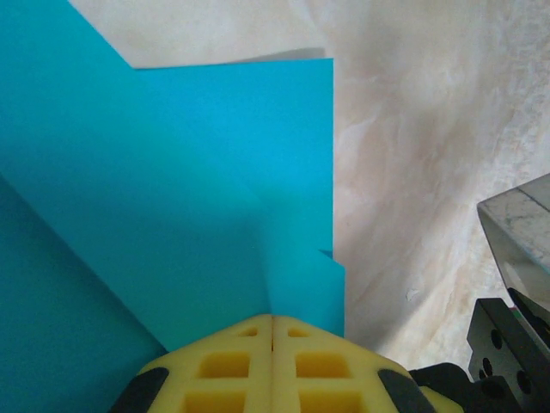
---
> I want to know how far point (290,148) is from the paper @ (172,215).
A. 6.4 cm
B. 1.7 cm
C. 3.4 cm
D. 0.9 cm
C
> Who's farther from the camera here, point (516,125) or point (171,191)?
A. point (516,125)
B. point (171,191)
A
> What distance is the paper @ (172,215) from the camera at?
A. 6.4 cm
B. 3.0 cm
A
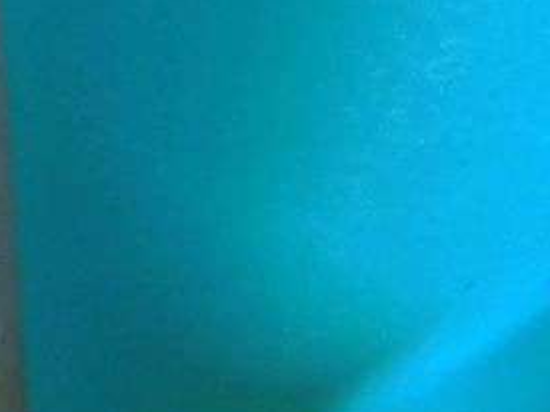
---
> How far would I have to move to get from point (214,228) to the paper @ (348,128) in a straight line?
1.7 cm
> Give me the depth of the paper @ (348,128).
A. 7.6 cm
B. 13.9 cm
A
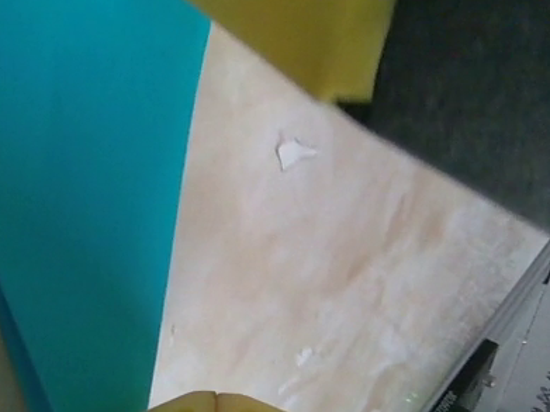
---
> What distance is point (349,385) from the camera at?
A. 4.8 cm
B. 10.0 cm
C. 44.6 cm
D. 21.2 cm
D
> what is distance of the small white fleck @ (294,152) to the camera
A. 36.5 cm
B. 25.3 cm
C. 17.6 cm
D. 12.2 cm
D
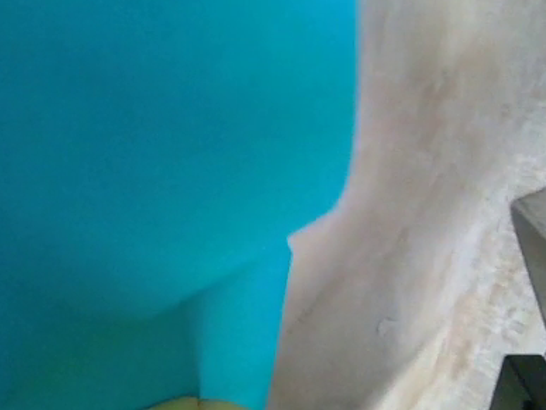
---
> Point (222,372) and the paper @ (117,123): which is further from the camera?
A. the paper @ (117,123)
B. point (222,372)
B
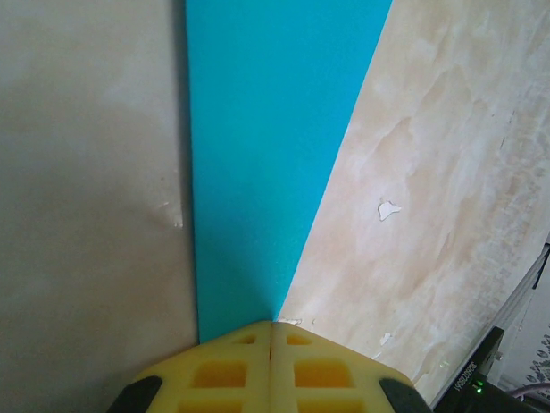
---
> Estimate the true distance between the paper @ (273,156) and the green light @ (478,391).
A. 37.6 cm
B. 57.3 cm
A
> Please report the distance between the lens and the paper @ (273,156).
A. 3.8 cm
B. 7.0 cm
B
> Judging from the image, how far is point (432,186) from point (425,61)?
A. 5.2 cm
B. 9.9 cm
A
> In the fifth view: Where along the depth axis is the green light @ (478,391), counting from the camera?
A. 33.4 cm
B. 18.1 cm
A
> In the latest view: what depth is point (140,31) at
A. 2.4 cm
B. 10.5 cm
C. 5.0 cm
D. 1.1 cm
C
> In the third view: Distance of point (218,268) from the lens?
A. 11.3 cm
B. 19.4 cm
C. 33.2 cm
A
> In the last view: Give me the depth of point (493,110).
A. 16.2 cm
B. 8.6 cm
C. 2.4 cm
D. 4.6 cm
A
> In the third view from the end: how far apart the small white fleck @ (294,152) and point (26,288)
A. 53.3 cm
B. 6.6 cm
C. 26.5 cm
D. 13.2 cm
B
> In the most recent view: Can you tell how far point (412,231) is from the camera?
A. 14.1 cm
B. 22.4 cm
A
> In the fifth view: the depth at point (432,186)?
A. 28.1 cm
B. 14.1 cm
B
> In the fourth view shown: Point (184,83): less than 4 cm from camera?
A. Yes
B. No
B
